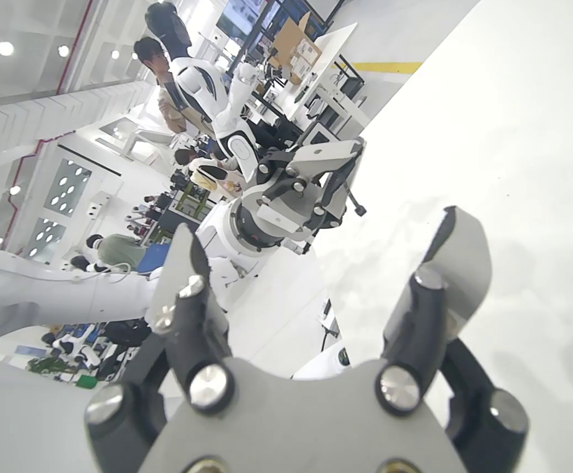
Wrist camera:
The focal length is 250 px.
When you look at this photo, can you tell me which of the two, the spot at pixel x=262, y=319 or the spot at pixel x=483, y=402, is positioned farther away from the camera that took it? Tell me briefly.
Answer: The spot at pixel x=262, y=319, it's more distant.
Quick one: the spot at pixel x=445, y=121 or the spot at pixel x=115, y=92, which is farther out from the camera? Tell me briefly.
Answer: Probably the spot at pixel x=115, y=92.
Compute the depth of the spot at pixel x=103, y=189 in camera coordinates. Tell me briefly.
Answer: It's roughly 4.98 m from the lens.
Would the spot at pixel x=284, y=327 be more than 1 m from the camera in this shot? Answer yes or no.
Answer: Yes
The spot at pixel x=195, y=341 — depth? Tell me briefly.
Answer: The depth is 0.08 m.
